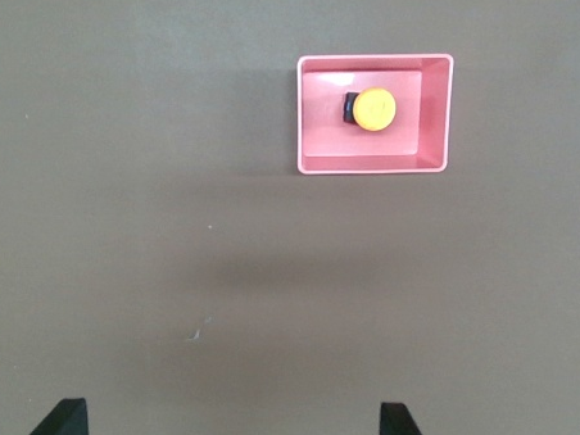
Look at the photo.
How far into the scene is the yellow button seen at column 375, row 108, counting from the camera, in meters?
Approximately 0.466 m
What distance is there between the yellow button seen at column 375, row 108 and the pink-red bin seen at column 431, row 123, in meters?
Approximately 0.085 m
Say the depth of point column 249, row 150. Give it in meters.
Approximately 0.548 m
